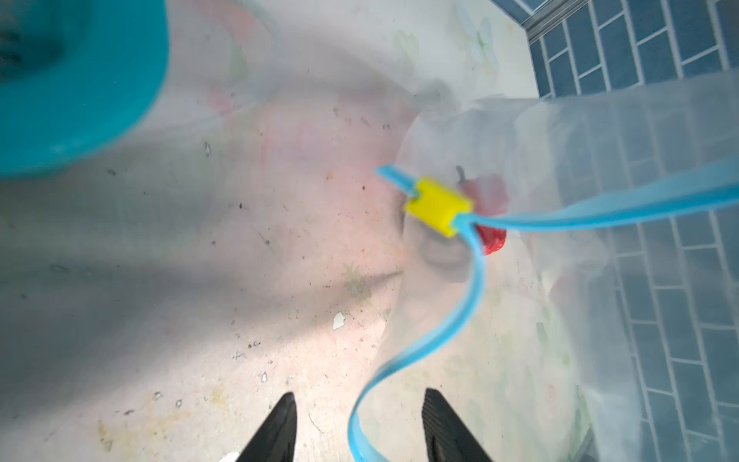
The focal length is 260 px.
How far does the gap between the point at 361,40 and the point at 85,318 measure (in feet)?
0.937

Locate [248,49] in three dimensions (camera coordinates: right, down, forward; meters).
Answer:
(-0.078, -0.134, 0.183)

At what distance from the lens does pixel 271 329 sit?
6.56 inches

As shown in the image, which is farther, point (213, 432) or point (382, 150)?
point (382, 150)

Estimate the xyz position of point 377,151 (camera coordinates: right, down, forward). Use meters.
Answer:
(0.016, -0.088, 0.241)

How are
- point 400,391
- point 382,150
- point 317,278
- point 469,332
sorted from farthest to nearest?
point 469,332
point 382,150
point 400,391
point 317,278

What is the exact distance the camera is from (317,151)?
20.4 cm

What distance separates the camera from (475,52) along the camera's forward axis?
1.269ft

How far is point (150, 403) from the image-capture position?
12.9cm

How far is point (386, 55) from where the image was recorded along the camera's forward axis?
268 millimetres

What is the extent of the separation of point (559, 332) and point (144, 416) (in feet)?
1.771

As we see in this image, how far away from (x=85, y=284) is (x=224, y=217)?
68 mm

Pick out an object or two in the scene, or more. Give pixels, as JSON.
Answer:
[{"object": "light blue zipper", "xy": [474, 280]}, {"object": "yellow slider", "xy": [438, 206]}]

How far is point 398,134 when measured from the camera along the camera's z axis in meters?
0.262

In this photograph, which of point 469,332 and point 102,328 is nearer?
point 102,328

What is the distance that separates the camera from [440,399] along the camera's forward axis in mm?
85

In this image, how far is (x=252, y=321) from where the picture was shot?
161mm

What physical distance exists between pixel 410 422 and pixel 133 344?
0.204 meters
